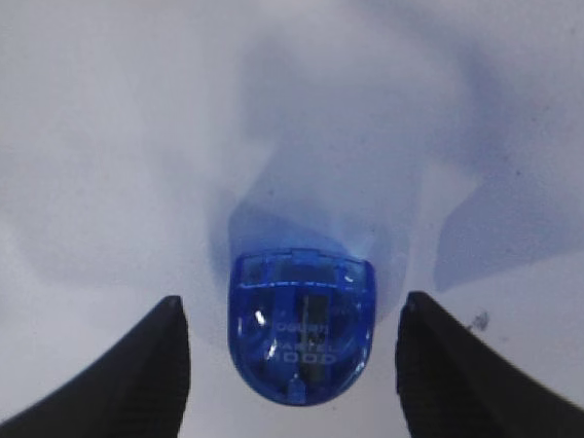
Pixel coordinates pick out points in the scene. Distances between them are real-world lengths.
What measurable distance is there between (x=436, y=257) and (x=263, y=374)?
0.179 ft

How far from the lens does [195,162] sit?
0.128m

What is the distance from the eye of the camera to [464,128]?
4.73 inches

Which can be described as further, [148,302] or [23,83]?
[148,302]

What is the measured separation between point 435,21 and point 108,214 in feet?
0.309

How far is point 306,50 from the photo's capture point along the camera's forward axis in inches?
4.51

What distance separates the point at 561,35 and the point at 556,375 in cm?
9.6

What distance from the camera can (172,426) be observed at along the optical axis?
0.107 m

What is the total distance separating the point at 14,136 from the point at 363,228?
0.091 metres

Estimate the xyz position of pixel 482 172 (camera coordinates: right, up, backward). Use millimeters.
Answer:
(47, 12, -125)

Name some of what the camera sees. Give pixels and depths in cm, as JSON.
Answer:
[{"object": "blue pencil sharpener", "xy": [301, 326], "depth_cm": 12.5}]

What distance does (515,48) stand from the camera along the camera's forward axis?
0.112m

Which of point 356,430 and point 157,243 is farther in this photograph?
point 356,430

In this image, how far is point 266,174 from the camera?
0.128 metres

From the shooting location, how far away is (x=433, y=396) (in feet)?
0.314

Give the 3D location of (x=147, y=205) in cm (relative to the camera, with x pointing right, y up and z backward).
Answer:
(-3.8, 0.4, -13.3)

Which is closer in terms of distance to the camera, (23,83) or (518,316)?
(23,83)

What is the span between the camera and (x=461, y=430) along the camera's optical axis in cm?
8.3
